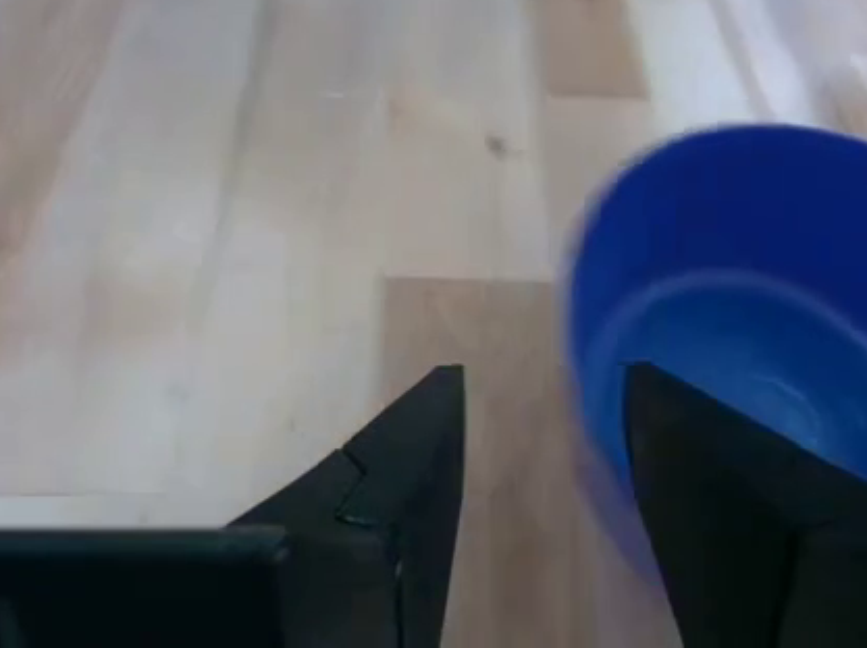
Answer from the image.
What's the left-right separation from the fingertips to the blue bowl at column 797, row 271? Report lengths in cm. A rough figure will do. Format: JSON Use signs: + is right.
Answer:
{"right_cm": 7}
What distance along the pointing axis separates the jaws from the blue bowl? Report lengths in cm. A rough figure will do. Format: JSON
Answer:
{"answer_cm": 8}
